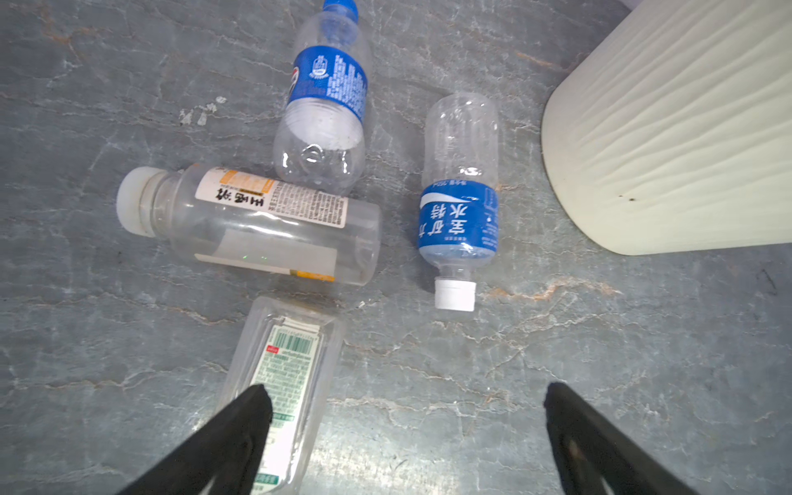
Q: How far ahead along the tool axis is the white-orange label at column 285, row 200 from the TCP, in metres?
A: 0.104 metres
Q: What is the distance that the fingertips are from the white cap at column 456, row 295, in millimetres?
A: 120 millimetres
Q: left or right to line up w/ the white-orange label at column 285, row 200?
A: left
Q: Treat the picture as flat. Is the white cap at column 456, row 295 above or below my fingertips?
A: above
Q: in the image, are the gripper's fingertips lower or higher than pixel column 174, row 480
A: higher
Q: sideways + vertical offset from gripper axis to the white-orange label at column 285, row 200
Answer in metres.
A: 0.070 metres to the left, 0.033 metres up
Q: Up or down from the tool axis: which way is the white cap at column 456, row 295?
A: down
